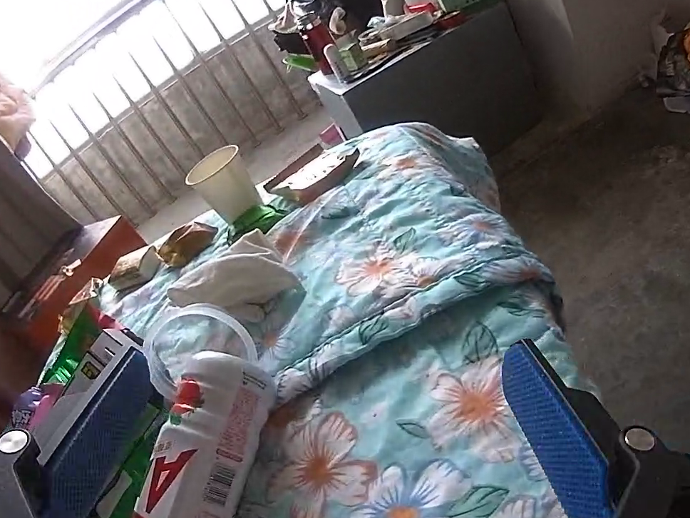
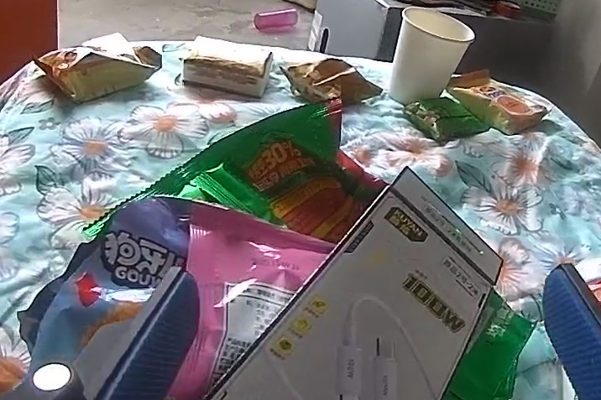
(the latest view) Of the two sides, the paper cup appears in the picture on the right.
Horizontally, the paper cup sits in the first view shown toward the left.
